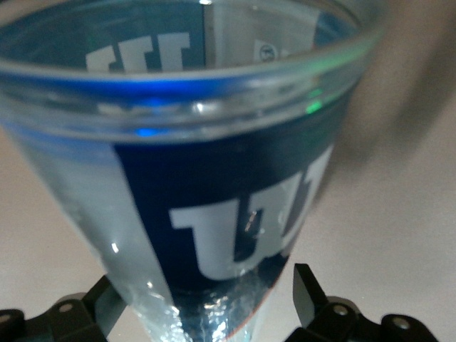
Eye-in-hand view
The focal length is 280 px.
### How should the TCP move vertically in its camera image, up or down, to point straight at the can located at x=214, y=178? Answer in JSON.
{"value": "up"}

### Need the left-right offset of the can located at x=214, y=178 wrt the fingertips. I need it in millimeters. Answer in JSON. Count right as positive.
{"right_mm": 3}

